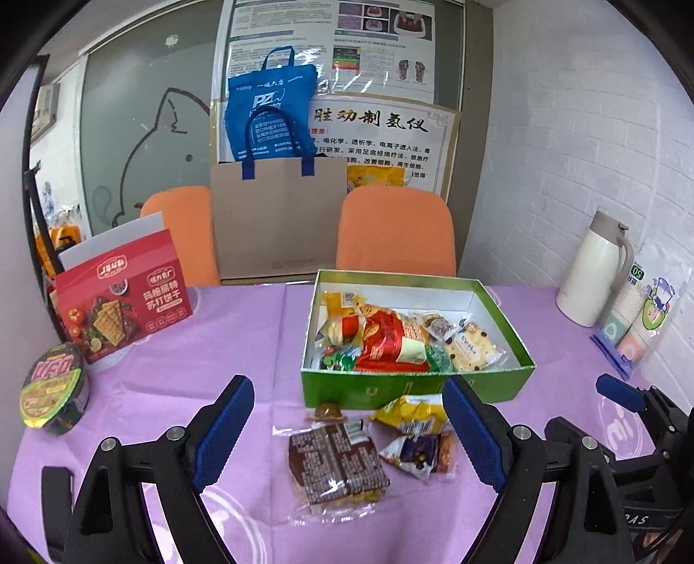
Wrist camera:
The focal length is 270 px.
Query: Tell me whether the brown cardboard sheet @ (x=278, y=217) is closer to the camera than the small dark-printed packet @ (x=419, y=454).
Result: No.
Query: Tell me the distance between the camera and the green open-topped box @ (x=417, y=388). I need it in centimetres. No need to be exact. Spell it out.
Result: Twenty-seven centimetres.
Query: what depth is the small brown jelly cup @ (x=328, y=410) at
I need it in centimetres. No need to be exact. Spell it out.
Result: Twenty-seven centimetres.
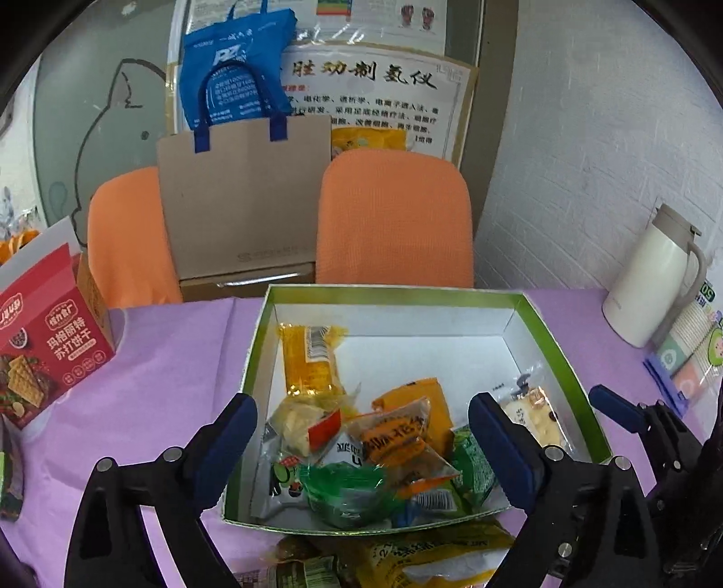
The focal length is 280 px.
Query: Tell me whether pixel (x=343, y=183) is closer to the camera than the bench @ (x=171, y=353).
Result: No.
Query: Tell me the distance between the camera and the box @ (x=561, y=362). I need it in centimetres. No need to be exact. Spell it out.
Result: Twenty-two centimetres.
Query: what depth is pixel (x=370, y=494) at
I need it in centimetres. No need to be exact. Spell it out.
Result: Thirteen centimetres.
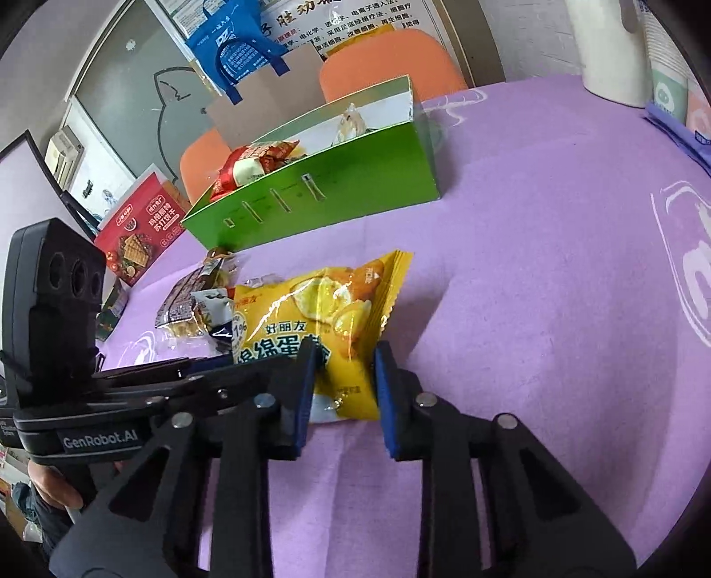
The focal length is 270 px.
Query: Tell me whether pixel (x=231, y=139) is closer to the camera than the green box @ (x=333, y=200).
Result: No.
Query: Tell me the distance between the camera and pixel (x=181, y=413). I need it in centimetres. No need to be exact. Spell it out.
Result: Seven centimetres.
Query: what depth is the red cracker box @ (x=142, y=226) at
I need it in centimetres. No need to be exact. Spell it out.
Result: Forty-six centimetres.
